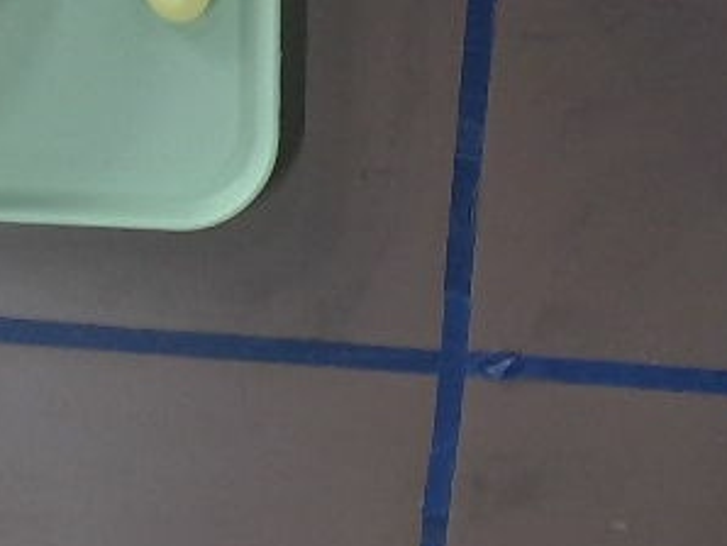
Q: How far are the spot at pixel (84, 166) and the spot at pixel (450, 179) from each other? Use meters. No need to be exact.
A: approx. 0.13 m
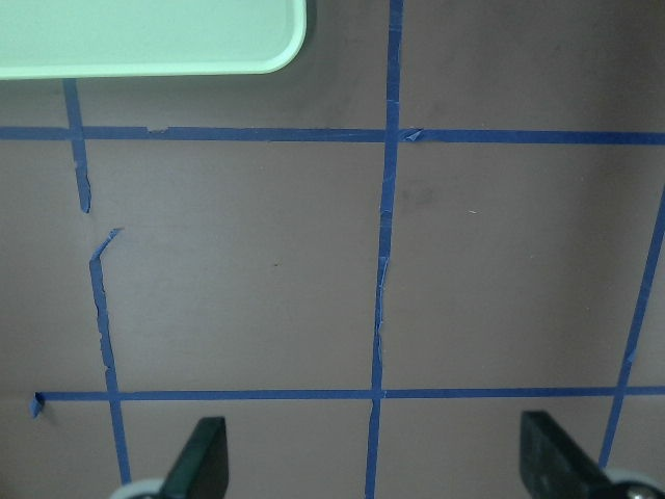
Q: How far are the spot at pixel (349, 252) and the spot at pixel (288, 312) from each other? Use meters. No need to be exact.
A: approx. 0.08 m
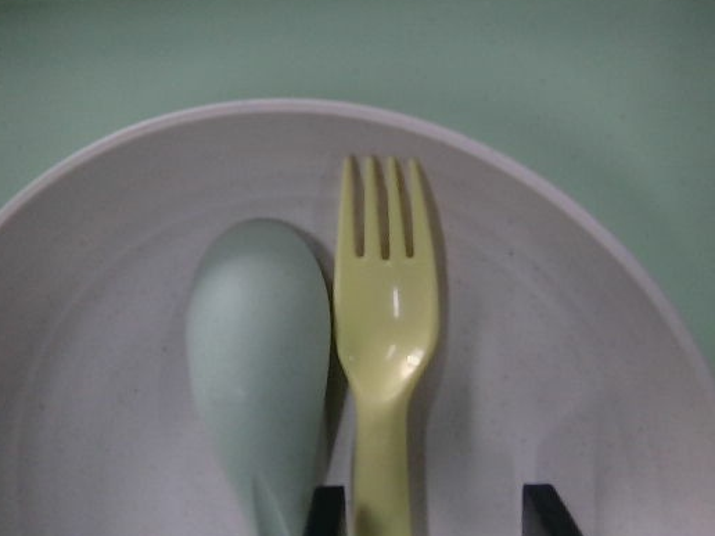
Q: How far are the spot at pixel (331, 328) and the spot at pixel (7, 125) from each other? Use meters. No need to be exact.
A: approx. 0.11 m
